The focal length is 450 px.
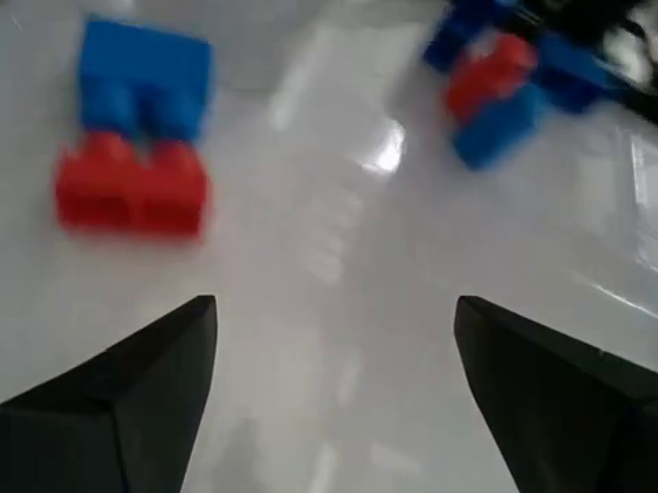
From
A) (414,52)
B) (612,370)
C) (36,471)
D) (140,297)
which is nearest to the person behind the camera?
(36,471)

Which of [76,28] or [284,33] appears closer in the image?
[76,28]

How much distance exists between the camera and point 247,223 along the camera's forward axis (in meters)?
0.228

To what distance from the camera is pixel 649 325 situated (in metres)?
0.309

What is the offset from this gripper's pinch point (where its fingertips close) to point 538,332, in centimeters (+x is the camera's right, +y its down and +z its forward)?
(3.7, -0.2, -2.4)

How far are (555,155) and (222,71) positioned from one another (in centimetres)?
26.0

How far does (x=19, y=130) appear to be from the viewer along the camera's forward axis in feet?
0.666

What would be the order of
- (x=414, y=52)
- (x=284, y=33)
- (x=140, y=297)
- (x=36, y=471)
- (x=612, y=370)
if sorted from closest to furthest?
(x=36, y=471) → (x=612, y=370) → (x=140, y=297) → (x=284, y=33) → (x=414, y=52)

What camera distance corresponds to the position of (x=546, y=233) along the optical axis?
1.021ft

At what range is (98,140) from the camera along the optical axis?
19.0 centimetres

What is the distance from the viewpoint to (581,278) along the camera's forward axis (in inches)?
11.96

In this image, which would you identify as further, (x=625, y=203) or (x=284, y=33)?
(x=625, y=203)

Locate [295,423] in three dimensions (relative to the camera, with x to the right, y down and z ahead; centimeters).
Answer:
(-1.5, 7.7, 19.3)

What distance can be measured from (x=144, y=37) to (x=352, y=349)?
7.25 inches

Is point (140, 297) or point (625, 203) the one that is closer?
point (140, 297)

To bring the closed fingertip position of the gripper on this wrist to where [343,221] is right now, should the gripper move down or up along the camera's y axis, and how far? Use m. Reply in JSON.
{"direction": "up", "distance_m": 0.033}

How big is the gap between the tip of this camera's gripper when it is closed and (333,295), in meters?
0.119

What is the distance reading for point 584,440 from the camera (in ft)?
0.231

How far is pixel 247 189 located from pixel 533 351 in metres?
0.182

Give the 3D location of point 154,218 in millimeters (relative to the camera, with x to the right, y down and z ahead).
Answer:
(-80, -13, 197)

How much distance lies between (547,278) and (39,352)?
0.282 meters

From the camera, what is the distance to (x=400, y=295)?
0.244m

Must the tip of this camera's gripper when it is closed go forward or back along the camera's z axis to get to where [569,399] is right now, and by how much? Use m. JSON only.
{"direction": "back", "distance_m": 0.037}

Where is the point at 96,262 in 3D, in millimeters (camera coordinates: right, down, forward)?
(-103, 7, 190)

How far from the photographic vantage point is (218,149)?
0.792ft

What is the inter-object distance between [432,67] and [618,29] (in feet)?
0.631

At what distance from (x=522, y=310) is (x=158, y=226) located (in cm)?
21.1
